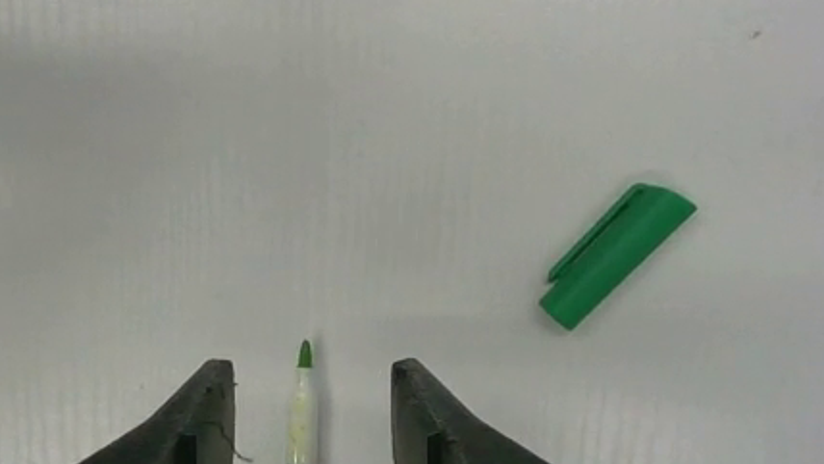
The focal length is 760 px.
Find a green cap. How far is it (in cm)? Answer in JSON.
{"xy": [647, 212], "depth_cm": 17.9}
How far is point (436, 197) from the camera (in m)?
0.194
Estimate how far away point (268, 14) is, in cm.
19.4
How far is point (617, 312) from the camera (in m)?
0.192
